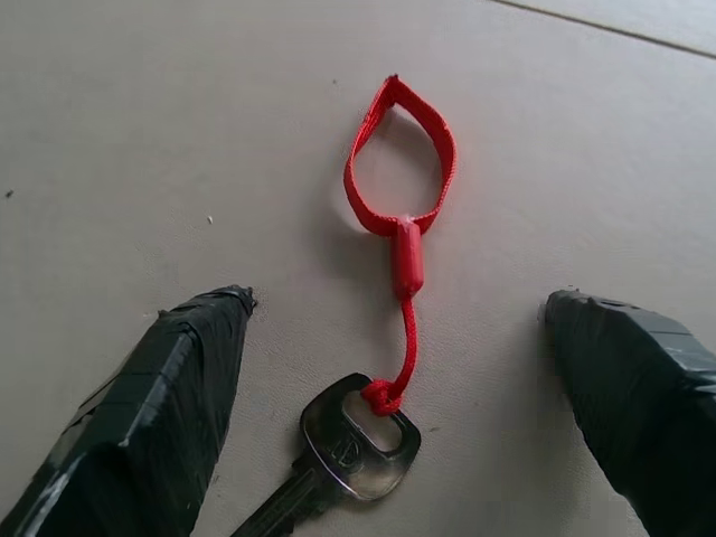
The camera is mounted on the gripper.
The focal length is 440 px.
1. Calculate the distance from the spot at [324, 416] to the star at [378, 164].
No star in this image.
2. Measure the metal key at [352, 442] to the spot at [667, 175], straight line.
About 0.110 m.
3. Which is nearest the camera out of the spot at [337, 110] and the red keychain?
The red keychain.
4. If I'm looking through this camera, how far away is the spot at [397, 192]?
About 0.117 m.
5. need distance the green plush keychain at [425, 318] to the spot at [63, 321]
Green plush keychain not found.
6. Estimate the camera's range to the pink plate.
Not found.
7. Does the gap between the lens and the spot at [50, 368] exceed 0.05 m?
Yes.
